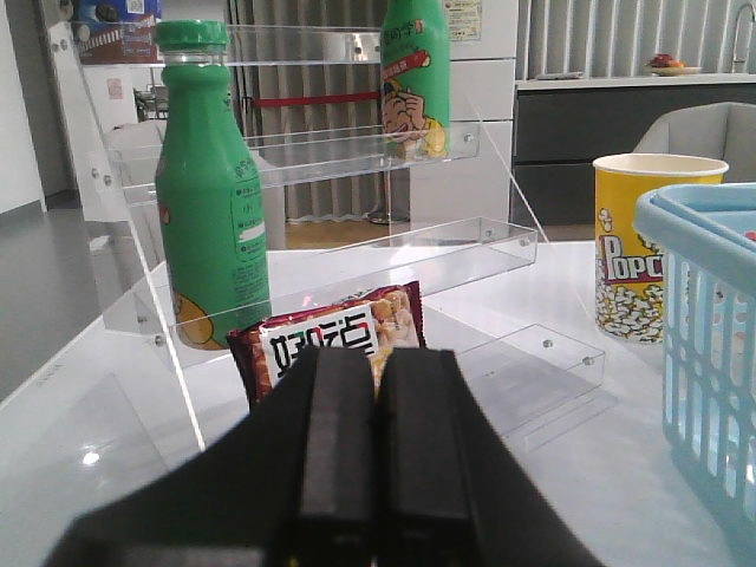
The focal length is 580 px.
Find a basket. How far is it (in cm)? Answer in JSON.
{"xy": [699, 223], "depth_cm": 32.6}
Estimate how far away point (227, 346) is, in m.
0.383
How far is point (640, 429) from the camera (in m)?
0.458
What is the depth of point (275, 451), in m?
0.080
